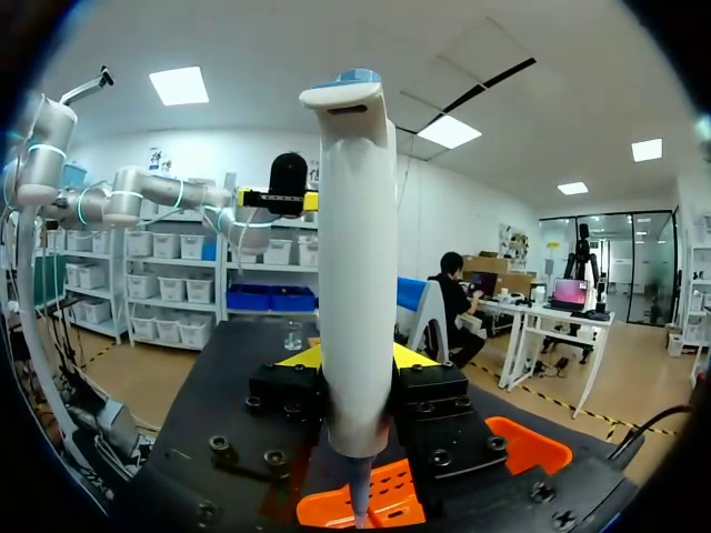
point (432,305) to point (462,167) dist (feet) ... 11.9
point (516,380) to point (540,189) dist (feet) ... 12.6
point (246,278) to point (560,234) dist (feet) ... 21.1
